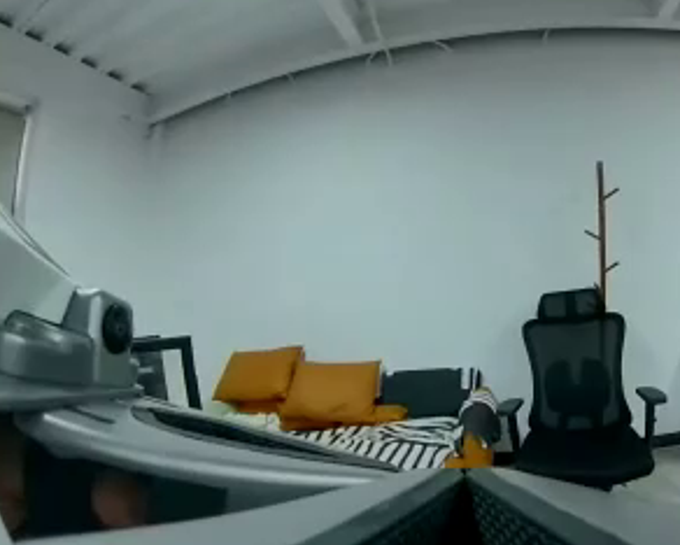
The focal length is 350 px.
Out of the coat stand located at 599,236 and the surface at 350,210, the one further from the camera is the surface at 350,210.
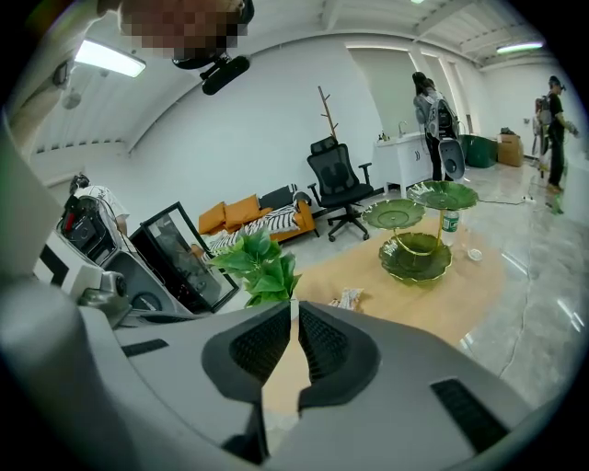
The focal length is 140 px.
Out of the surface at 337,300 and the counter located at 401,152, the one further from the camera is the counter located at 401,152.
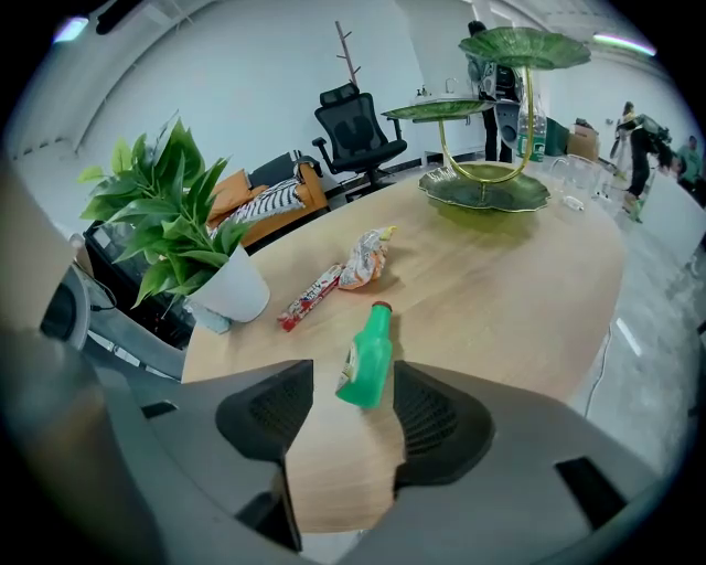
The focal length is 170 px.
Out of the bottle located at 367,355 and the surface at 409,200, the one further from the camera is the surface at 409,200.
